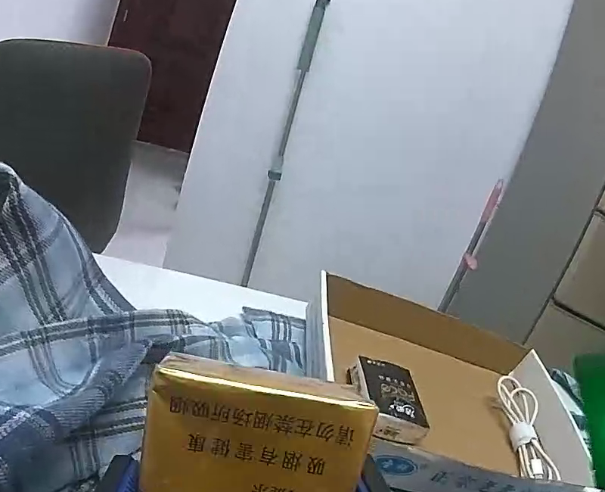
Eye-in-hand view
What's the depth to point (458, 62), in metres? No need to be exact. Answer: Somewhere near 1.3 meters.
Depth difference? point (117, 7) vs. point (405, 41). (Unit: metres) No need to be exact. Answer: That's about 2.2 meters.
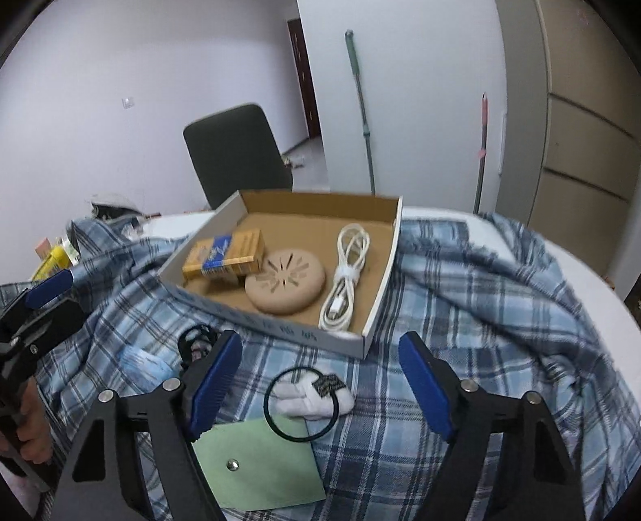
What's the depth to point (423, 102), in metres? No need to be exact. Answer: Somewhere near 0.9 meters.
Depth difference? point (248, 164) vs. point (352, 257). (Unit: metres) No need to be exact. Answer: That's about 0.7 meters.
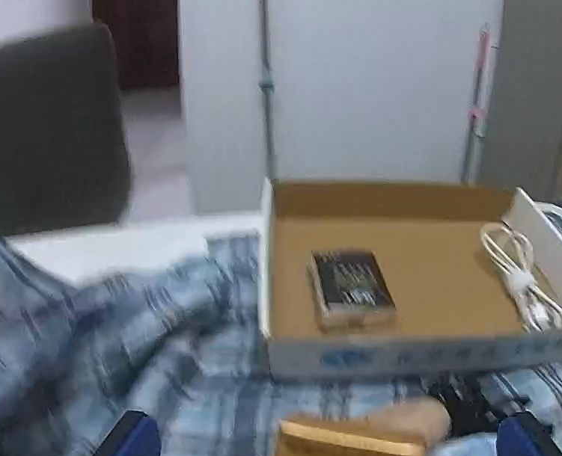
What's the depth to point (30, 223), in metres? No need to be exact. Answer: Somewhere near 1.0 meters.
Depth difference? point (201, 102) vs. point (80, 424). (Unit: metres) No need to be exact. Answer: That's about 1.1 meters.
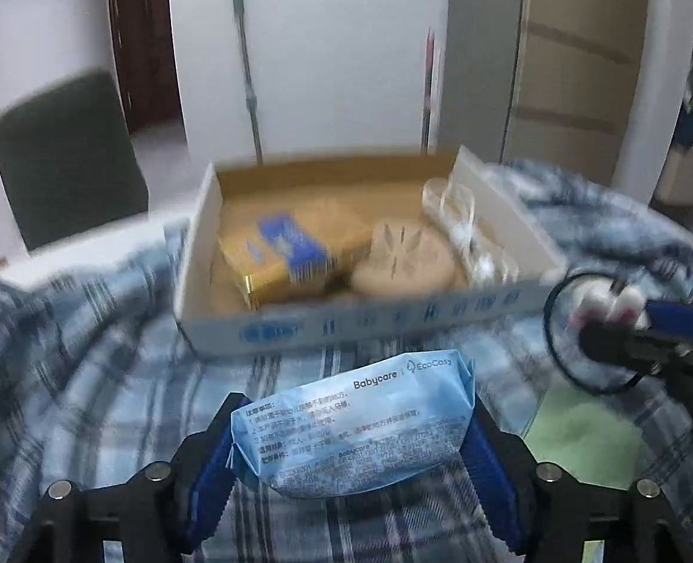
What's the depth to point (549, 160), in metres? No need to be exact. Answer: Somewhere near 0.9 meters.
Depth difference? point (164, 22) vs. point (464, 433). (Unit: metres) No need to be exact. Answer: That's about 2.5 meters.
